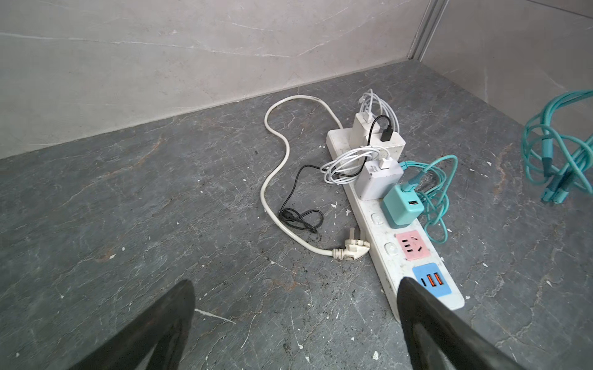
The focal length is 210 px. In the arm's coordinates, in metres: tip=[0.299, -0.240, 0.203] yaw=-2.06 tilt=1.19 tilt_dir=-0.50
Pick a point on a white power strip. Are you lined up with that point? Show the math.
White power strip: pixel (381, 236)
Where the gripper would land if it went straight down: (291, 339)
Error right in the picture: about 0.123 m
Error up in the picture: about 0.104 m
Picture right, in the arm's axes = (cos(yaw), sin(yaw)) = (cos(-2.06), sin(-2.06)) = (-0.470, -0.883)
Picture up, in the arm's axes = (-sin(yaw), cos(yaw)) = (0.883, -0.470)
Move = error right * picture right + error up * picture up = 0.123 * (-0.470, -0.883) + 0.104 * (0.883, -0.470) = (0.034, -0.157) m
Goal = tip + move = (0.299, -0.240) + (0.034, -0.157) = (0.333, -0.397) m
Length of the move = sqrt(0.034^2 + (-0.157)^2) = 0.161 m
Lined up (within 0.02 m)? 0.161 >= 0.02, so no
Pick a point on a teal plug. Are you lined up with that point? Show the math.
Teal plug: pixel (402, 207)
Where the gripper would land if it went straight down: (291, 339)
Error right in the picture: about 0.140 m
Error up in the picture: about 0.121 m
Picture right, in the arm's axes = (cos(yaw), sin(yaw)) = (cos(-2.06), sin(-2.06)) = (-0.470, -0.883)
Picture up, in the arm's axes = (-sin(yaw), cos(yaw)) = (0.883, -0.470)
Move = error right * picture right + error up * picture up = 0.140 * (-0.470, -0.883) + 0.121 * (0.883, -0.470) = (0.041, -0.180) m
Goal = tip + move = (0.299, -0.240) + (0.041, -0.180) = (0.340, -0.420) m
Length of the move = sqrt(0.041^2 + (-0.180)^2) = 0.185 m
Lined up (within 0.02 m)? 0.185 >= 0.02, so no
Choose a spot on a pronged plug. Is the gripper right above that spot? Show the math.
Pronged plug: pixel (351, 248)
Where the gripper would land if it went straight down: (291, 339)
Error right in the picture: about 0.080 m
Error up in the picture: about 0.090 m
Picture right, in the arm's axes = (cos(yaw), sin(yaw)) = (cos(-2.06), sin(-2.06)) = (-0.470, -0.883)
Picture up, in the arm's axes = (-sin(yaw), cos(yaw)) = (0.883, -0.470)
Move = error right * picture right + error up * picture up = 0.080 * (-0.470, -0.883) + 0.090 * (0.883, -0.470) = (0.042, -0.113) m
Goal = tip + move = (0.299, -0.240) + (0.042, -0.113) = (0.341, -0.353) m
Length of the move = sqrt(0.042^2 + (-0.113)^2) = 0.121 m
Lined up (within 0.02 m)? 0.121 >= 0.02, so no
